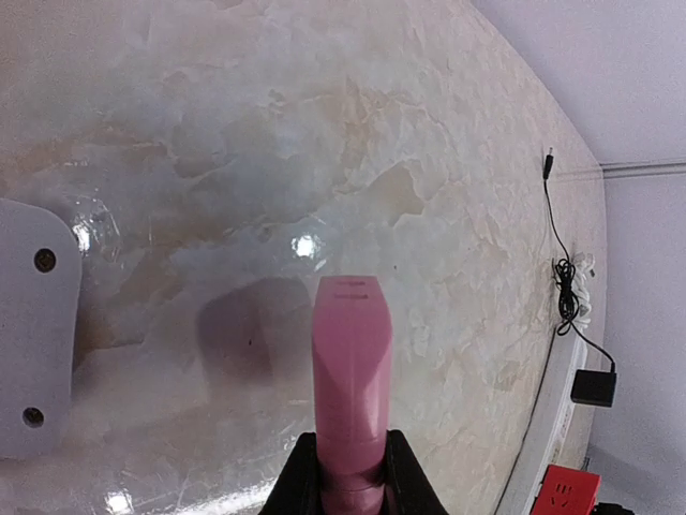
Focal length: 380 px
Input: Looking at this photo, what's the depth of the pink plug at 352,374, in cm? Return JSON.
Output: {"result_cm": 7.0}
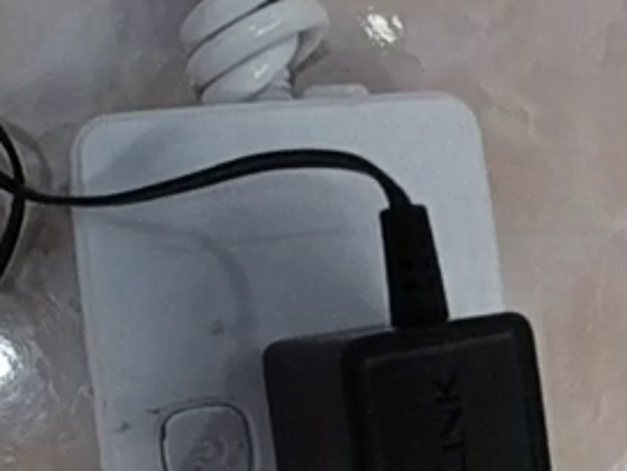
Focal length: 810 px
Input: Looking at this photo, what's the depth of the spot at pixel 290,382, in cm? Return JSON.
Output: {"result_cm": 11.9}
